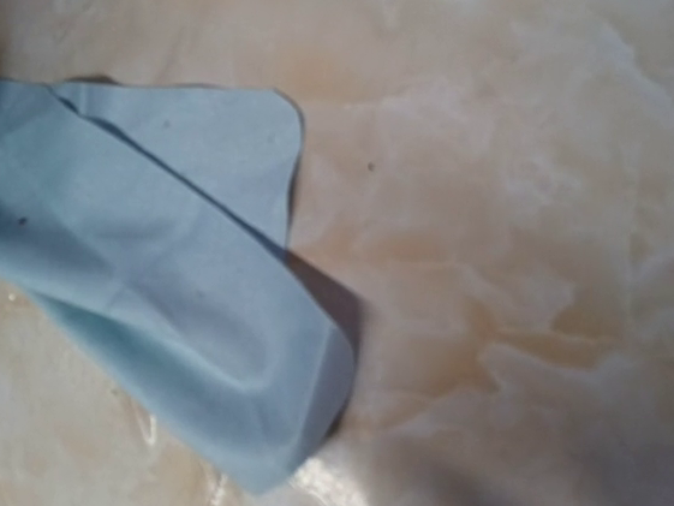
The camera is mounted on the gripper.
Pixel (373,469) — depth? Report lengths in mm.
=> It's roughly 132 millimeters from the lens.
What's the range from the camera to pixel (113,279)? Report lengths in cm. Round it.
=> I'd say 14 centimeters.
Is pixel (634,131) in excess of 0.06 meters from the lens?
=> yes
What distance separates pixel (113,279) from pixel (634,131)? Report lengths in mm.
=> Around 121 millimeters, point to point.
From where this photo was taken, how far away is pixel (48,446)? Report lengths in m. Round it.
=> Its depth is about 0.16 meters.
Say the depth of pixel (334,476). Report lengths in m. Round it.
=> 0.13 meters or so.
